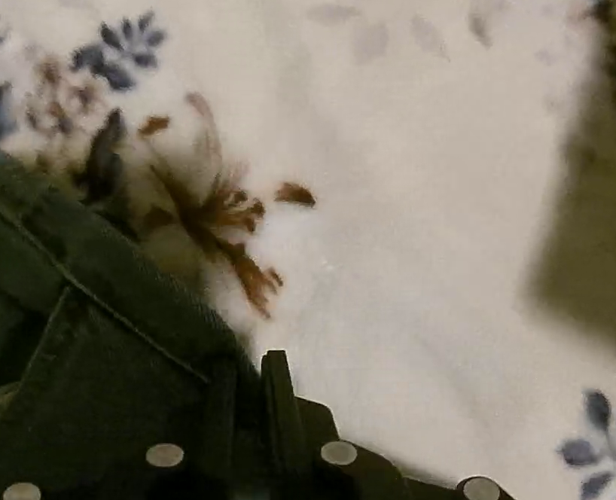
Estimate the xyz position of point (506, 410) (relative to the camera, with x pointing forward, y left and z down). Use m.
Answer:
(0.157, -0.077, 0.060)

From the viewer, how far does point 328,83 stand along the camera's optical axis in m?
0.168

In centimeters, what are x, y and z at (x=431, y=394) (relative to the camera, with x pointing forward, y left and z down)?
(15.9, -4.6, 5.2)

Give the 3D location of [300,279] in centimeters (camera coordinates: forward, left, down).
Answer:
(16.8, 0.3, 1.1)

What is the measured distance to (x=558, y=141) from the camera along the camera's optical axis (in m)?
0.165

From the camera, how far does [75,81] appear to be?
0.539ft

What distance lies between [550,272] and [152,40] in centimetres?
18.3

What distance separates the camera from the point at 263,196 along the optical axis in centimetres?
16.8

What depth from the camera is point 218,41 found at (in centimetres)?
16.8

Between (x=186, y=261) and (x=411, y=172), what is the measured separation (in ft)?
0.296

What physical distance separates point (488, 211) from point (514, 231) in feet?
0.043

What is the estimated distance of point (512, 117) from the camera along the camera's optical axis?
167 millimetres

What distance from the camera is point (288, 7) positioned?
17.0 centimetres

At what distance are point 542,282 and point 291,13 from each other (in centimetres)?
14.4

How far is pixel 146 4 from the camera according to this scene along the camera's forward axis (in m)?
0.168

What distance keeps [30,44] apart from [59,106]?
3.8cm

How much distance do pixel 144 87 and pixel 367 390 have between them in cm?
14.4

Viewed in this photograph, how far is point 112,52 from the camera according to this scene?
0.166 m
